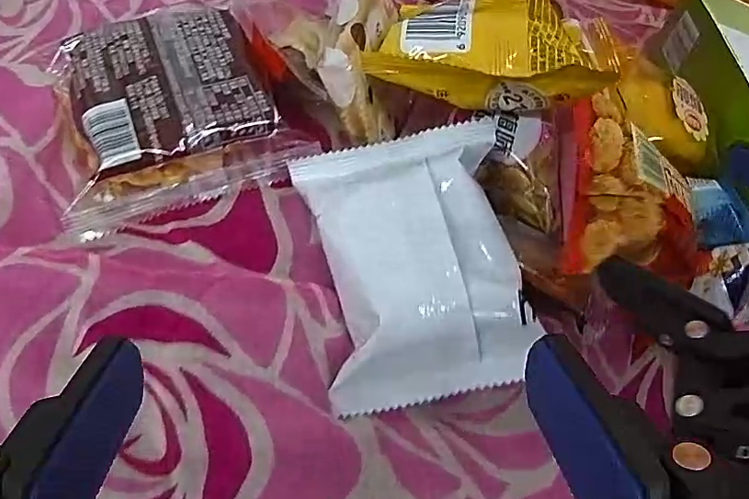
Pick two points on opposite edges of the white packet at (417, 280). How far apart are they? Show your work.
Physical size ≈ 9.3 cm
Opposite edges: (388, 142), (443, 397)
Size in the image = √((443 − 388)² + (397 − 142)²) = 261 px
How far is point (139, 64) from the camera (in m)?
0.220
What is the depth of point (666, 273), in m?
0.206
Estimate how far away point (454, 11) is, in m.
0.209
